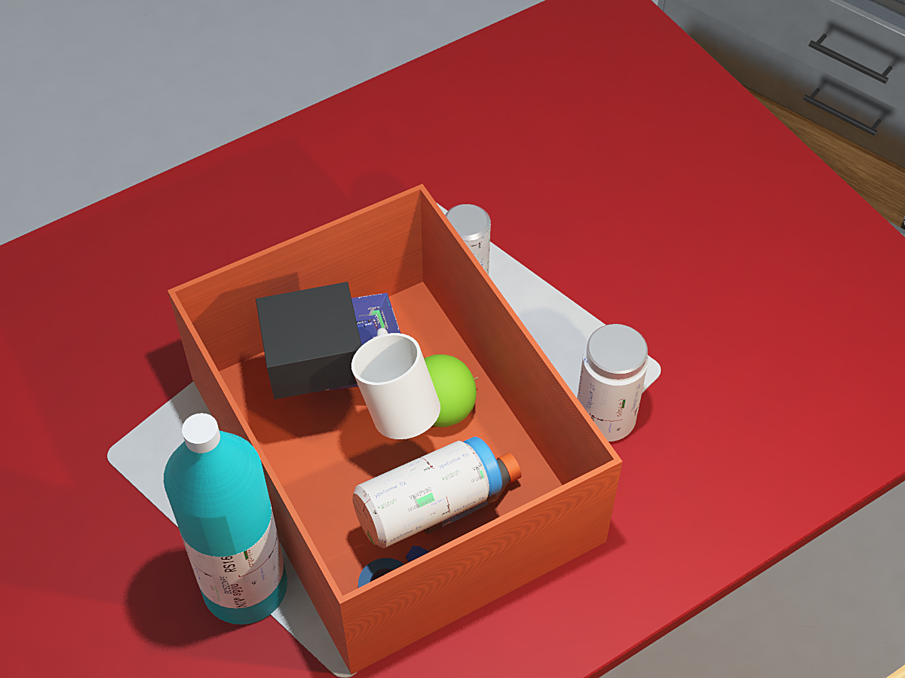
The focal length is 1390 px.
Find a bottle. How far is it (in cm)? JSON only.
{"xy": [226, 521], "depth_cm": 122.5}
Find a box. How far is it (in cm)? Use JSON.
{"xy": [309, 339], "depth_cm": 139.8}
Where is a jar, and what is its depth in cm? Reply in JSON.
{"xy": [426, 491], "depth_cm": 135.7}
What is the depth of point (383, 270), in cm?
159.3
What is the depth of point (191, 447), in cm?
117.5
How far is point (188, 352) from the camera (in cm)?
149.2
